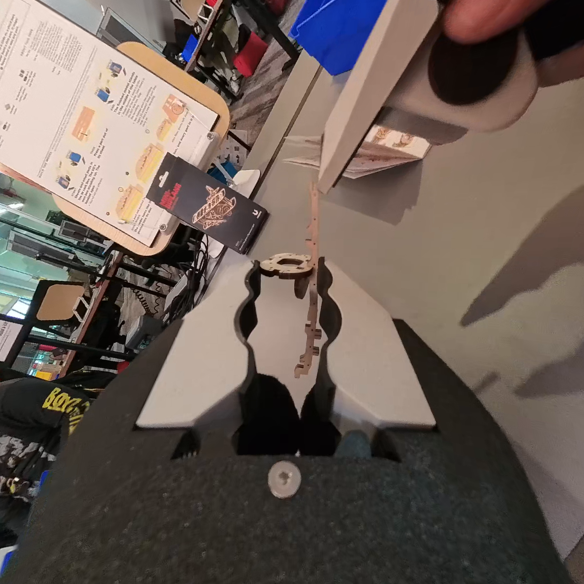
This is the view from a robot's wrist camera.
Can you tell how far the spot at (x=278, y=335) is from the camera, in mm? Looks like 355 mm.
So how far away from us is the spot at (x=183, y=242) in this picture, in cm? Looks like 170.6 cm.
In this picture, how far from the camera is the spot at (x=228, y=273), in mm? It's 540 mm away.
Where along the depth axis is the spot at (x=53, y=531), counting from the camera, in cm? 4.6 cm from the camera.
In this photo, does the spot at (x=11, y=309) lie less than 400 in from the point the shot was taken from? yes
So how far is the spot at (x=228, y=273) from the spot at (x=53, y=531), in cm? Close to 50.8 cm.
